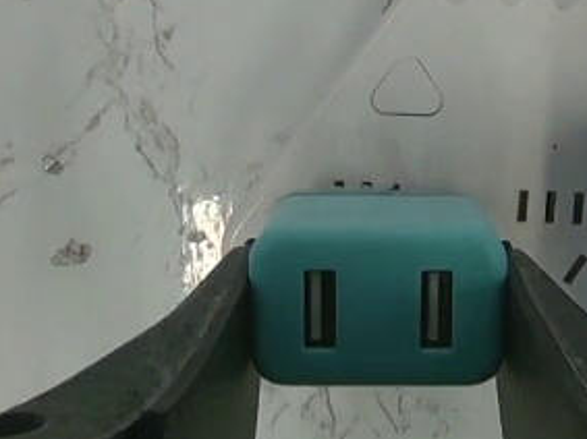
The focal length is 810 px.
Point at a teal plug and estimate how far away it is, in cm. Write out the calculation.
Pixel: (380, 288)
Edge pixels: (252, 288), (502, 288)
Apparent size = 502 − 252 = 250 px
Real size ≈ 4.0 cm
Distance from the camera = focal length × real size / apparent size = 810 × 4.0 / 250 = 13.0 cm
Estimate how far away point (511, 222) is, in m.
0.184
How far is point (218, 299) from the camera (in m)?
0.117
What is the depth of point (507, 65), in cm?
18.1
